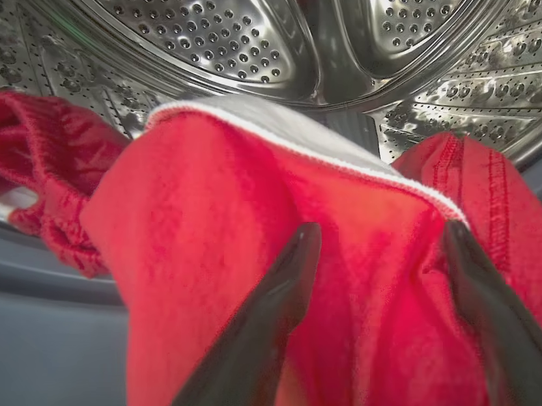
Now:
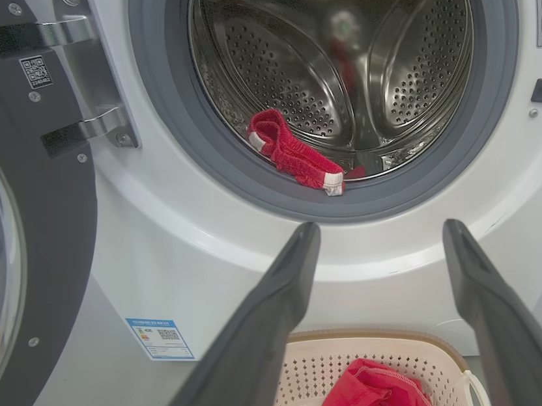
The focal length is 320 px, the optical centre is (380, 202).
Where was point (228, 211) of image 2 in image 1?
out of view
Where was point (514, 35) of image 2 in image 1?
out of view
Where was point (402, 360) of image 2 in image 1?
out of view
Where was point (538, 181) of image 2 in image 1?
out of view
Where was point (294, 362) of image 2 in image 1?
out of view
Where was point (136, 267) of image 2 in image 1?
out of view
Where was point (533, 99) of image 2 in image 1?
out of view
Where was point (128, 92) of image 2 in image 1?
out of view
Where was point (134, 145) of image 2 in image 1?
out of view
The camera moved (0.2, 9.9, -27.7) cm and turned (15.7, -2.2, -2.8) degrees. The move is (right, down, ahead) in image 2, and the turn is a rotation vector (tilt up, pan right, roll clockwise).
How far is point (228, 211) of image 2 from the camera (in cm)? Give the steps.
Match in image 1: out of view, so can't triangulate
Estimated depth ≈ 35.5 cm
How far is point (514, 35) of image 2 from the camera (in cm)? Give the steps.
Match in image 1: out of view, so can't triangulate
Estimated depth ≈ 26.9 cm
